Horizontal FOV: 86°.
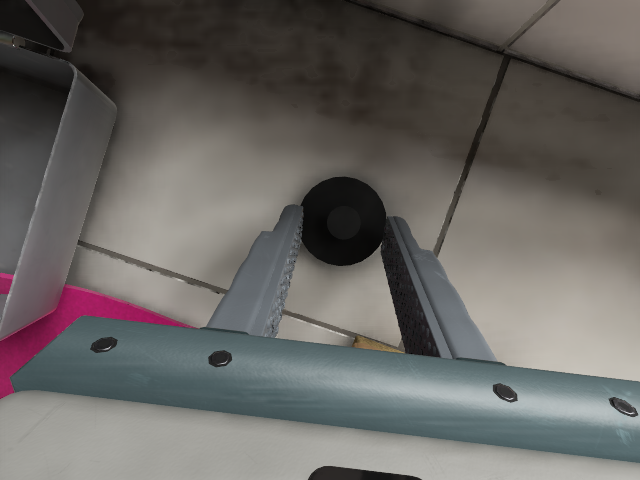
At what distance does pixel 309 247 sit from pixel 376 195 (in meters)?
0.057

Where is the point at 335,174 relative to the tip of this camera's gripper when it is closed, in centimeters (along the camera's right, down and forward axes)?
(-0.3, -4.0, 3.5)

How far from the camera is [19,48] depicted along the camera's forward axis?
18.9 cm

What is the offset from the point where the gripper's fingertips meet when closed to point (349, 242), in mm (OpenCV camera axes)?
(6, 8, 23)

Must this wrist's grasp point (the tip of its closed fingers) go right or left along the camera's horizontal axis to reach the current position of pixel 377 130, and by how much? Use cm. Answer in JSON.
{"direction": "right", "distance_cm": 2.6}

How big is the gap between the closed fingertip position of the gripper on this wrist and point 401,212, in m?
0.059

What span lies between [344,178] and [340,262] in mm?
56

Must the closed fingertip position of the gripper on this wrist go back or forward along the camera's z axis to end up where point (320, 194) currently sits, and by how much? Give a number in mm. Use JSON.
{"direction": "forward", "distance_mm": 22}

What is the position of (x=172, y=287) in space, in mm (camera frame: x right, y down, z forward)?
(-107, 35, 252)

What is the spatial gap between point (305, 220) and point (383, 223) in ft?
0.171

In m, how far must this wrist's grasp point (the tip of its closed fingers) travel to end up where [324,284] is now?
0.057

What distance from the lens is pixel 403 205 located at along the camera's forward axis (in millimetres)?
244

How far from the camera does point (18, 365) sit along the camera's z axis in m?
0.254

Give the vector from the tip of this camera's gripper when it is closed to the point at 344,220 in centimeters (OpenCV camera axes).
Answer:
(0.1, -0.5, -0.2)

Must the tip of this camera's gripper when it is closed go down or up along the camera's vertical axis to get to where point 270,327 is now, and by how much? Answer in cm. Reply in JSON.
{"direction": "down", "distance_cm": 3.4}

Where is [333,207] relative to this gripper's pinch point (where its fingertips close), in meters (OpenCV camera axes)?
(-0.005, -0.015, 0.021)

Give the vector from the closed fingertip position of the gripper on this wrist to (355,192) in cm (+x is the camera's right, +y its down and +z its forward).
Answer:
(1.0, -2.5, 2.1)

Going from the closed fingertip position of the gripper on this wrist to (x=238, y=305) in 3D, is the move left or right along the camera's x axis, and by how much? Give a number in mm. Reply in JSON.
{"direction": "left", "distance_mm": 39}

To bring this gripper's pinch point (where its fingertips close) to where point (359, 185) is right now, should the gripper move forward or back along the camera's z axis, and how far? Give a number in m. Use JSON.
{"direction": "forward", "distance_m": 0.021}

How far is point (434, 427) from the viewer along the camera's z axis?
0.201ft
